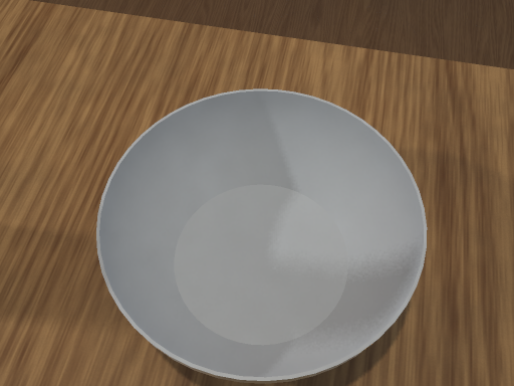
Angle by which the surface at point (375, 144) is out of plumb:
8°
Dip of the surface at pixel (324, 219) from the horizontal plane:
1°
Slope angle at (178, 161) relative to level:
61°
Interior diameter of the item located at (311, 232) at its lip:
14.6 centimetres
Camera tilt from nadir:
32°
